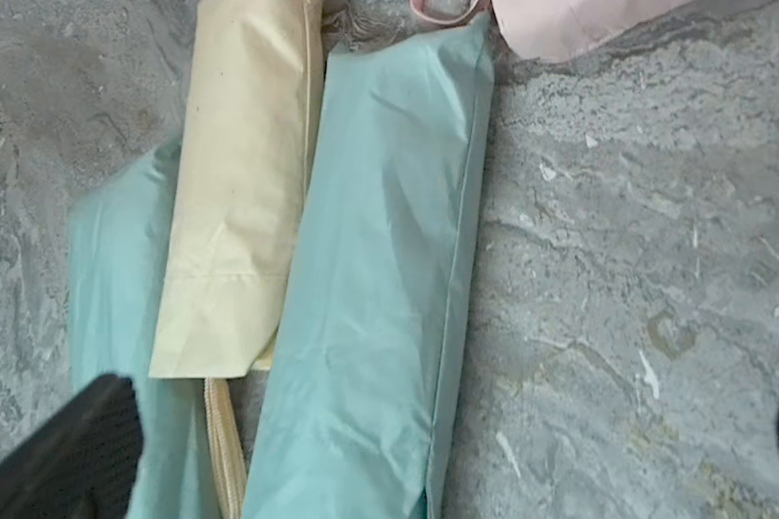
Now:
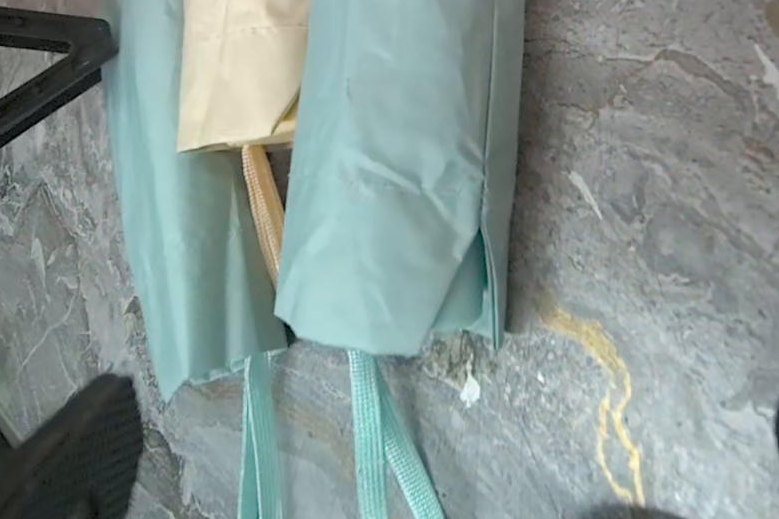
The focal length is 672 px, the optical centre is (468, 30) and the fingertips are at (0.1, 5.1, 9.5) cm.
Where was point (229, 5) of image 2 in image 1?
[218, 250]
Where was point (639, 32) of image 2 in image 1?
[556, 322]
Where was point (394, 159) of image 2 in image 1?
[360, 422]
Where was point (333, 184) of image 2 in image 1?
[307, 440]
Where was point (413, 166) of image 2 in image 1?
[375, 429]
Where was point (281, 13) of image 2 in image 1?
[264, 263]
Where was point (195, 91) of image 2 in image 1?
[175, 323]
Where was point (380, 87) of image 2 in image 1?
[353, 357]
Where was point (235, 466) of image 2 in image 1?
out of view
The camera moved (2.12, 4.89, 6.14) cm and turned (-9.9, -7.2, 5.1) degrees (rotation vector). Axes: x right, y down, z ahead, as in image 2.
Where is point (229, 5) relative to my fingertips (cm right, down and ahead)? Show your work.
Same point in image 1: (218, 250)
Lens distortion: small, but non-square pixels can throw off triangulation
Depth ≈ 23.0 cm
Right of the camera = (x − centre x) × depth / focal length = (229 − 468) × 23.0 / 672 = -8.2 cm
Down from the camera = (y − centre y) × depth / focal length = (5 − 30) × 23.0 / 672 = -0.9 cm
From the fingertips = (right, down, depth) − fingertips = (-8.2, -0.9, 23.0) − (0.1, 5.1, 9.5) = (-8.3, -6.0, 13.5) cm
Between the fingers? no
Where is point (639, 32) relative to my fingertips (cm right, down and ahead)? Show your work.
Same point in image 1: (556, 322)
Lens distortion: small, but non-square pixels can throw off triangulation
Depth ≈ 18.0 cm
Right of the camera = (x − centre x) × depth / focal length = (639 − 468) × 18.0 / 672 = 4.6 cm
Down from the camera = (y − centre y) × depth / focal length = (32 − 30) × 18.0 / 672 = 0.1 cm
From the fingertips = (right, down, depth) − fingertips = (4.6, 0.1, 18.0) − (0.1, 5.1, 9.5) = (4.5, -5.0, 8.5) cm
Between the fingers? no
